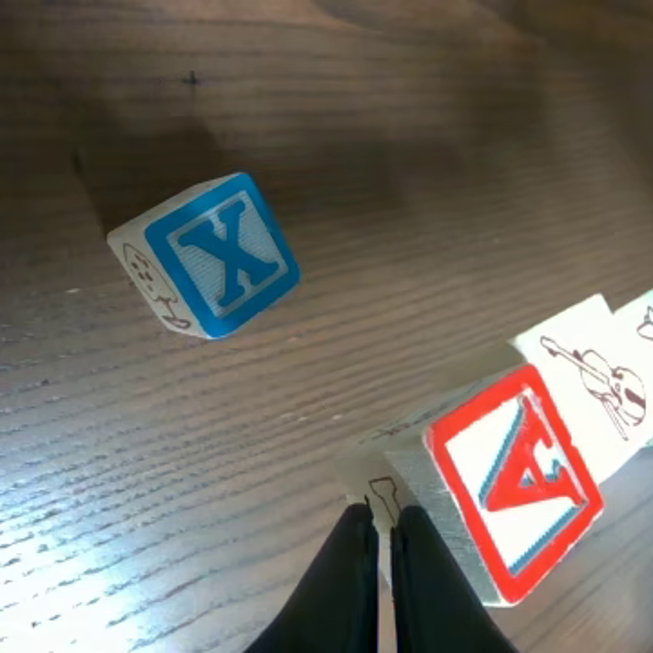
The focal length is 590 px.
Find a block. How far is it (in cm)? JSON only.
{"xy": [204, 253], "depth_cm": 13.4}
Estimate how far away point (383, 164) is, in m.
0.202
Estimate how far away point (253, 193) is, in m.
0.140
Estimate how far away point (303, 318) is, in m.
0.187
